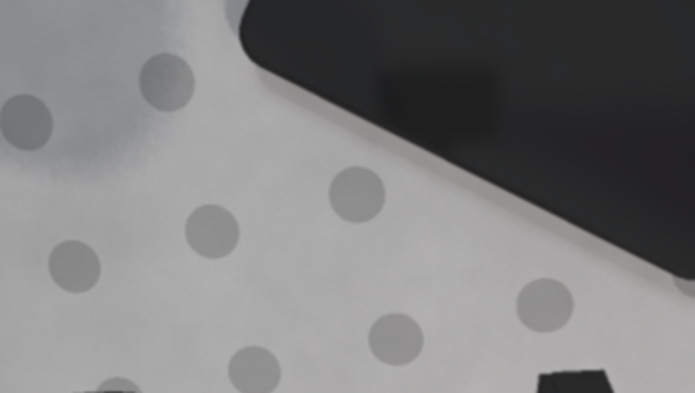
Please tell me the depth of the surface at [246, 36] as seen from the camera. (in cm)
19.4 cm

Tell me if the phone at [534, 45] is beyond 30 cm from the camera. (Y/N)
N

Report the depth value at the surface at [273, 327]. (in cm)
21.1 cm

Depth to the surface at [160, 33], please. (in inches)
8.1 in

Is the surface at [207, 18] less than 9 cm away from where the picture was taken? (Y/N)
N

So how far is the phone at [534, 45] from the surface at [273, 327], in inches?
4.2 in

